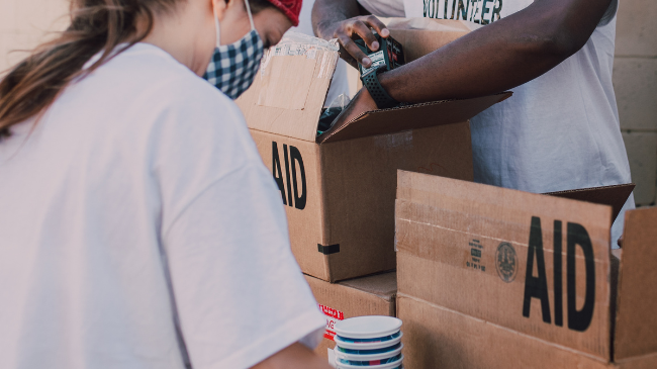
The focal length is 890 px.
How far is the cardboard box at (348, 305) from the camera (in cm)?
173.0
